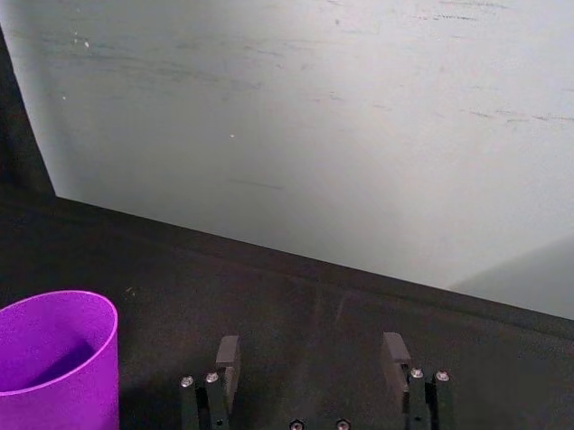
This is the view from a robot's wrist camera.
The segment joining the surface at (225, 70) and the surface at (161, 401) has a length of twenty-two inches.
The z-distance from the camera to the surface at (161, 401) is nine inches.
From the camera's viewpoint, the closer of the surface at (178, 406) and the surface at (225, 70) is the surface at (178, 406).
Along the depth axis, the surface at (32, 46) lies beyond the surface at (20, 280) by seventeen inches.
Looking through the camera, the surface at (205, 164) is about twenty-nine inches away.
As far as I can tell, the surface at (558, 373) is eleven inches from the camera.
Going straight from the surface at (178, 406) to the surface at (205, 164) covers twenty-two inches.
